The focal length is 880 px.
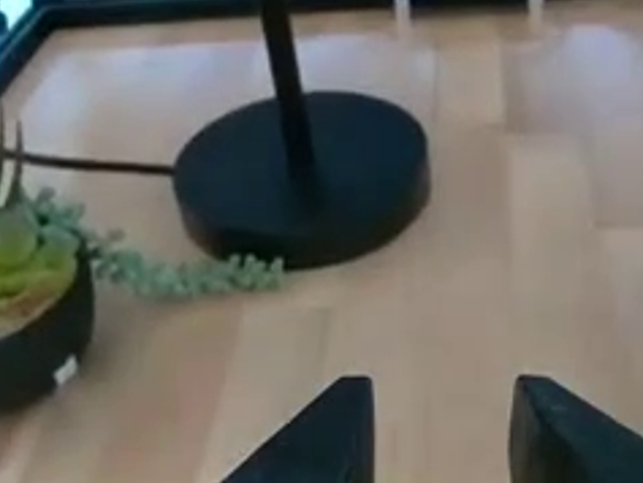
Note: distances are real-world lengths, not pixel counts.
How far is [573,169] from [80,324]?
29.7 centimetres

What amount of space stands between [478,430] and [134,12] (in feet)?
1.743

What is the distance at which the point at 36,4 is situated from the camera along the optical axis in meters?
0.781

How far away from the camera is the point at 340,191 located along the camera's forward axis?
1.608ft

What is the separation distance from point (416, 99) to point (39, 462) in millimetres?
349

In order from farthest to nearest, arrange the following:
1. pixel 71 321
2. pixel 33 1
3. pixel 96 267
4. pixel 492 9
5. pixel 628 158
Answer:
pixel 33 1 > pixel 492 9 > pixel 628 158 > pixel 96 267 > pixel 71 321

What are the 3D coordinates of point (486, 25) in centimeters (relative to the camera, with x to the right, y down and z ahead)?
(13.0, -16.9, 68.9)

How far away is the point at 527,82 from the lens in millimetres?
609

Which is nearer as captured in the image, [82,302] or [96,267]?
[82,302]

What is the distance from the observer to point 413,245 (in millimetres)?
487

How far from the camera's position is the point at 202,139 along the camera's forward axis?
0.551 metres

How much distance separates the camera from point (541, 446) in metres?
0.089

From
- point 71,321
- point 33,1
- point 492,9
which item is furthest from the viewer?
point 33,1

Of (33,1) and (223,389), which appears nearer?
(223,389)

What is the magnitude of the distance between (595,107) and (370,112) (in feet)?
0.501

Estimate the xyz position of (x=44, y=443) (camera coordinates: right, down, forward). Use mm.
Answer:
(-127, 93, 408)

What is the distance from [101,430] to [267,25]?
22.1cm

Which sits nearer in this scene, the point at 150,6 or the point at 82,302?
the point at 82,302

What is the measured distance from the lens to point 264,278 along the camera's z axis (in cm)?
47.0

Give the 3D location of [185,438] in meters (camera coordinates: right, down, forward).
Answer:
(-0.061, 0.089, 0.399)

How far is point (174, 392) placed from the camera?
42.1 cm

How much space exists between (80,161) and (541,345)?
0.330 metres

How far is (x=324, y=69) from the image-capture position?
0.665m
